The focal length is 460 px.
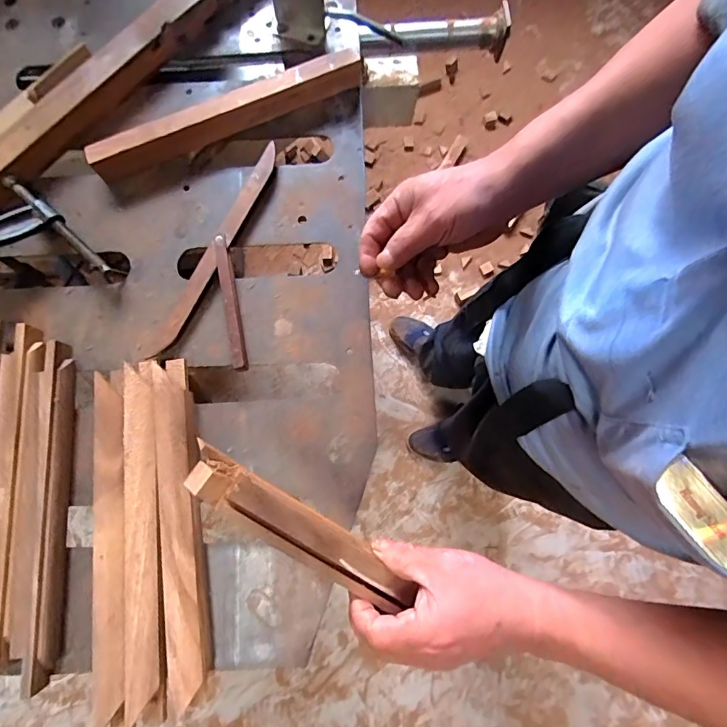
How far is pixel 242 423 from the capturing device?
49.9 cm

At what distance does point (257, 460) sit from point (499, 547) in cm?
101.0

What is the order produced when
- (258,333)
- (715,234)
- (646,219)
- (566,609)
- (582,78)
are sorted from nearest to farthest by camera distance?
(715,234) < (646,219) < (566,609) < (258,333) < (582,78)

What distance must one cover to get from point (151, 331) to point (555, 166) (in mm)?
439

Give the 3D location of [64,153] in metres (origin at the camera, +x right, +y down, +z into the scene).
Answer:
(-0.385, -0.269, 0.568)

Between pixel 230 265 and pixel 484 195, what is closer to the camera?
pixel 484 195

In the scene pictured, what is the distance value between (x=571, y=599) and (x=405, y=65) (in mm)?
802

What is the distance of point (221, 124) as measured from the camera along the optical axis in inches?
21.83

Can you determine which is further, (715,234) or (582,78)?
(582,78)

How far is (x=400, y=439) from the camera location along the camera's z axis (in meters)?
1.33

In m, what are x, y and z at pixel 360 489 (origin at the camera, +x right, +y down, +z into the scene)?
(-0.005, 0.135, 0.488)

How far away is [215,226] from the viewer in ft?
1.80

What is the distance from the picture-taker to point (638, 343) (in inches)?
9.69

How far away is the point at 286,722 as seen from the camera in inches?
46.46

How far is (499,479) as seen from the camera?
0.69 metres

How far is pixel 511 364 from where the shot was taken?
1.398 ft

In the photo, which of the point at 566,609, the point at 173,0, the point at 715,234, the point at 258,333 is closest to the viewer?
the point at 715,234

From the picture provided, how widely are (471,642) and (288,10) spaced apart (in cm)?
73.6

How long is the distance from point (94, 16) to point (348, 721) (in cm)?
156.8

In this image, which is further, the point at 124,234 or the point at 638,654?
the point at 124,234

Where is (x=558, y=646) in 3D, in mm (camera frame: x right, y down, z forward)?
(135, 198, 326)

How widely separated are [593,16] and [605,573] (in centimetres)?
180.0

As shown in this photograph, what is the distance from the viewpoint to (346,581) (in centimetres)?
34.8
